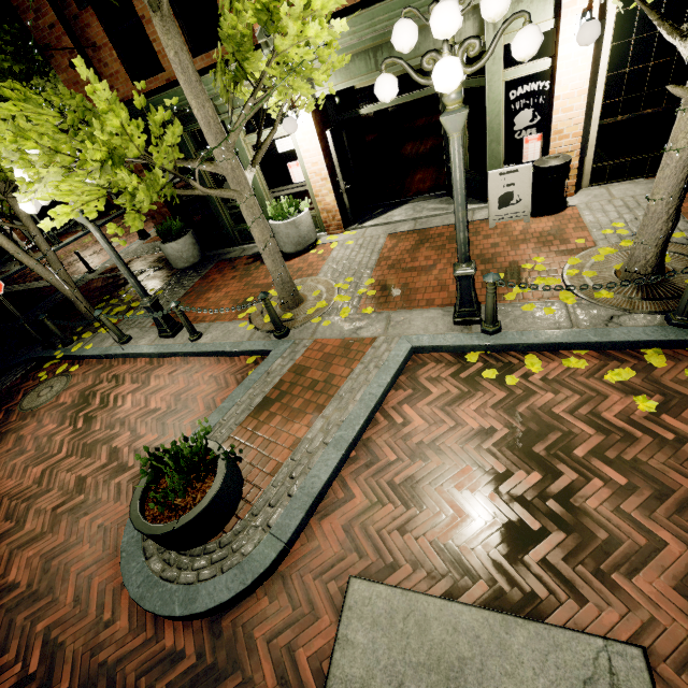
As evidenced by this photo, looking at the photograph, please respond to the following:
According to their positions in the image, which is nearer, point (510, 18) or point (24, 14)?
point (510, 18)

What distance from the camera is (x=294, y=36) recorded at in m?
3.14

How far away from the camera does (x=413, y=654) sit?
2535 mm

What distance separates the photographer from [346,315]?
5.91m

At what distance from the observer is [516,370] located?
4.25 meters

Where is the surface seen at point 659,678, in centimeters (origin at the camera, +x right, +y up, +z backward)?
(197, -210, -215)

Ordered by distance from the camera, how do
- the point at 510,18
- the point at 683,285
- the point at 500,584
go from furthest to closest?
the point at 683,285 > the point at 510,18 > the point at 500,584

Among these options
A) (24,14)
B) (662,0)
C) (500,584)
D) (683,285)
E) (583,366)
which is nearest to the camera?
(500,584)

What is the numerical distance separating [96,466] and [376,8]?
28.1 ft

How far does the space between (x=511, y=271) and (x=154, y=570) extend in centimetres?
618

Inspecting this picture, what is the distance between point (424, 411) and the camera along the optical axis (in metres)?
4.16

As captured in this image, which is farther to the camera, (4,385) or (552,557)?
(4,385)

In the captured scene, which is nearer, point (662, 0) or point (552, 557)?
point (552, 557)

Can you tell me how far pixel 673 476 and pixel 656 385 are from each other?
1.07 meters

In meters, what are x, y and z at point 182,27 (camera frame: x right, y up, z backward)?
(-3.29, 6.43, -6.99)

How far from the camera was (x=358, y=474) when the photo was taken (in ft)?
12.4

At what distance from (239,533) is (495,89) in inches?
319

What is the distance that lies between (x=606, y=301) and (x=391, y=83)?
375cm

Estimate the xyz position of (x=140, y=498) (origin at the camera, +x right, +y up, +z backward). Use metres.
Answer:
(-2.07, -1.56, -3.49)

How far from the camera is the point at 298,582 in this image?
312 cm

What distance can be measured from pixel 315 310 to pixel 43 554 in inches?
194

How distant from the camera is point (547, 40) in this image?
6.96 meters

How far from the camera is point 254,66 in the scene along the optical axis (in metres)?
3.55
